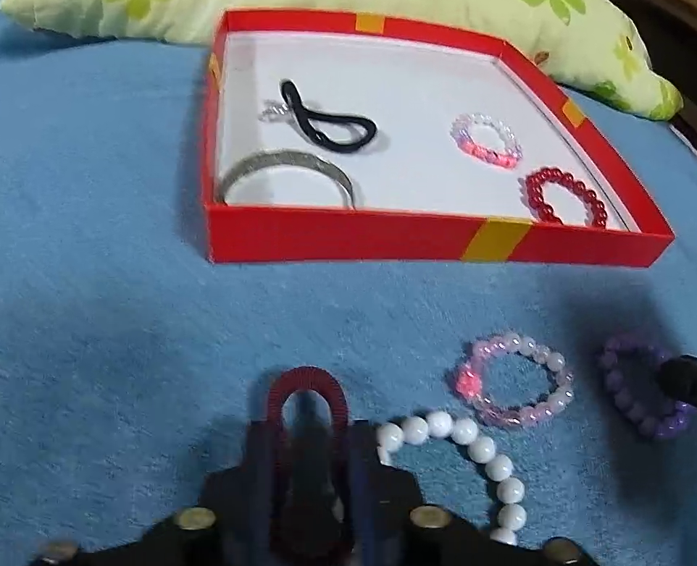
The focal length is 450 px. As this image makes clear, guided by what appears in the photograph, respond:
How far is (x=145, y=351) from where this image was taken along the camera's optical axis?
0.145 m

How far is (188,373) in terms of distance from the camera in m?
0.143

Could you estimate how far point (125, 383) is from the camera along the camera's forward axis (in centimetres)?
13.5

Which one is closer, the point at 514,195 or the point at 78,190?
the point at 78,190

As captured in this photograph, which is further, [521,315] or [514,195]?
[514,195]

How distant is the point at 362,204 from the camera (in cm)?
21.4

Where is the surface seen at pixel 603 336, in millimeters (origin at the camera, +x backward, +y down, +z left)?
(-194, 23, -127)

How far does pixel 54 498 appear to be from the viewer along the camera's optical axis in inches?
4.14

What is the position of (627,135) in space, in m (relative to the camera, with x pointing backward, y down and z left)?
(-0.405, -0.168, -0.312)

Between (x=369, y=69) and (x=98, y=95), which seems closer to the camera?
(x=98, y=95)

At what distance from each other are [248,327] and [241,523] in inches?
3.72

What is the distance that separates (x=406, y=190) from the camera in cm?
22.7

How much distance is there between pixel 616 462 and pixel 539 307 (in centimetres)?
8.0

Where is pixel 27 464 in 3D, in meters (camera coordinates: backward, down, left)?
(-0.109, 0.058, 0.104)

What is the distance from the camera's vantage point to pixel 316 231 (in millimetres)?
174

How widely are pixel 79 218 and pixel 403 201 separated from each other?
0.520 feet

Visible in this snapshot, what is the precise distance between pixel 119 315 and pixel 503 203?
0.201 metres

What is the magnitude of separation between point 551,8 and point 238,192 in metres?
0.405

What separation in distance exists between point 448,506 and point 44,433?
0.138 metres

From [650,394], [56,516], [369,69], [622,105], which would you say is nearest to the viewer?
[56,516]

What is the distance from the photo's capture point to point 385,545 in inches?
2.65

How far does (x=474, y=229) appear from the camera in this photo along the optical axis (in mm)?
186

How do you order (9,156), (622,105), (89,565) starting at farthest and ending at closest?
1. (622,105)
2. (9,156)
3. (89,565)
